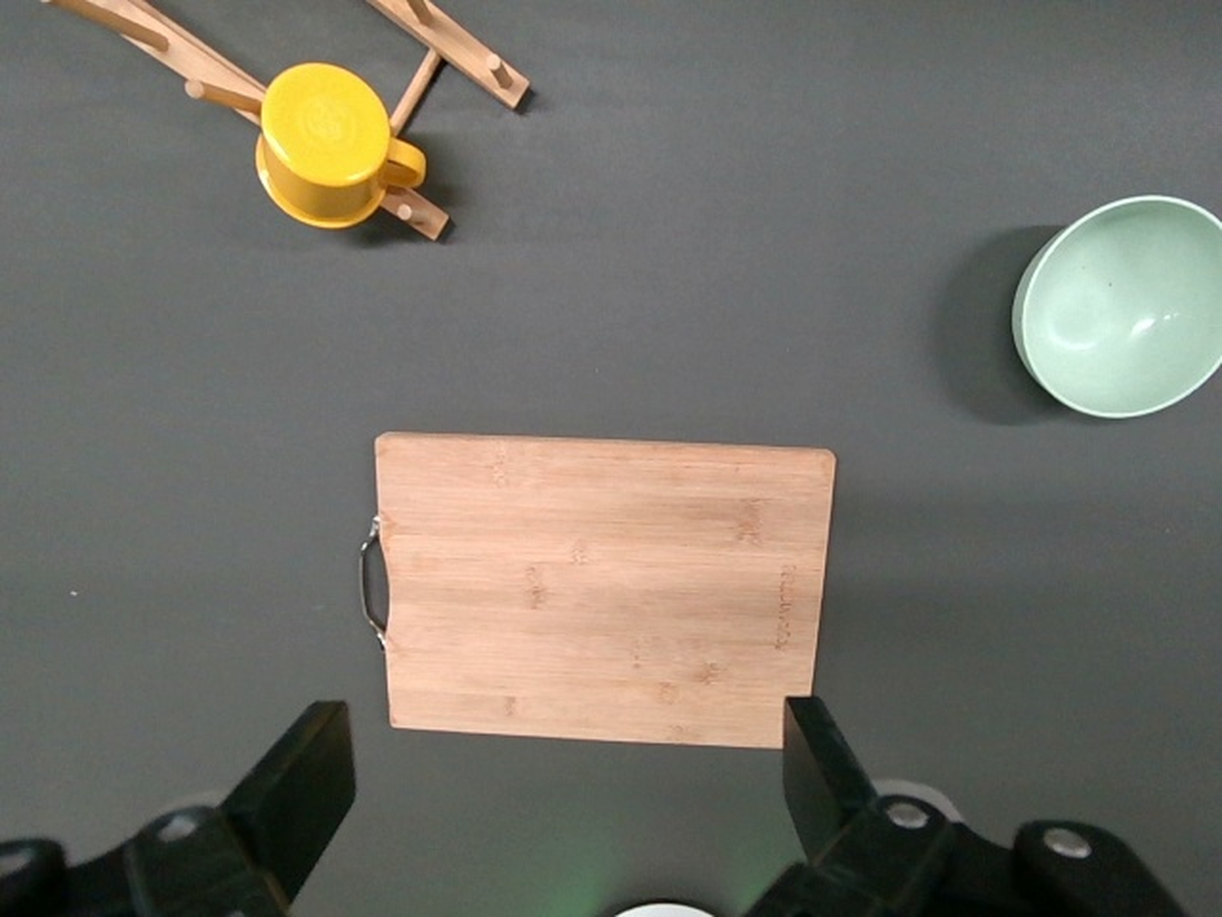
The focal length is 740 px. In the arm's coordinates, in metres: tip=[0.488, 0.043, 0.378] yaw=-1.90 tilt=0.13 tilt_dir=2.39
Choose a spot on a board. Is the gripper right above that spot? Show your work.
Board: pixel (602, 583)
Where the gripper would land: (630, 444)
Gap right in the picture: about -0.023 m
Gap up in the picture: about -0.105 m
Picture right, in the arm's axes = (cos(yaw), sin(yaw)) = (cos(-1.90), sin(-1.90)) = (-0.323, -0.946)
Picture up, in the arm's axes = (-sin(yaw), cos(yaw)) = (0.946, -0.323)
Move = gap right * picture right + gap up * picture up = -0.023 * (-0.323, -0.946) + (-0.105) * (0.946, -0.323) = (-0.092, 0.056) m
Goal = tip + move = (0.488, 0.043) + (-0.092, 0.056) = (0.396, 0.099) m
Length of the move = sqrt((-0.092)^2 + 0.056^2) = 0.108 m
Lined up (within 0.02 m)? 0.108 >= 0.02, so no
